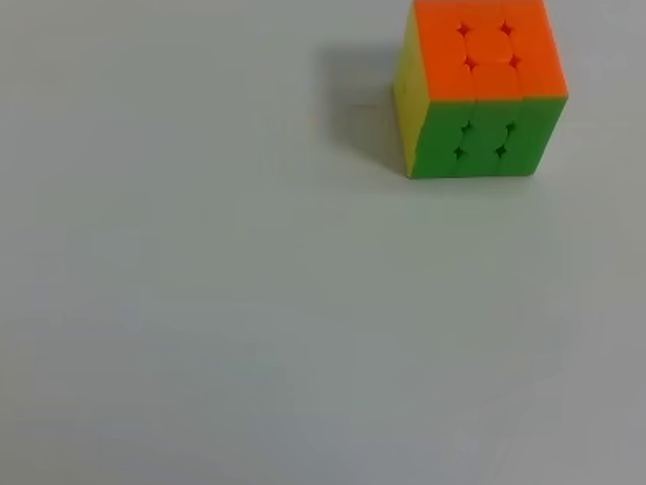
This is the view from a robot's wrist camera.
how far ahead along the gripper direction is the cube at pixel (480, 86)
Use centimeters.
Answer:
27.7 centimeters
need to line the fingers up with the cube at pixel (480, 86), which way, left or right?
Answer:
right
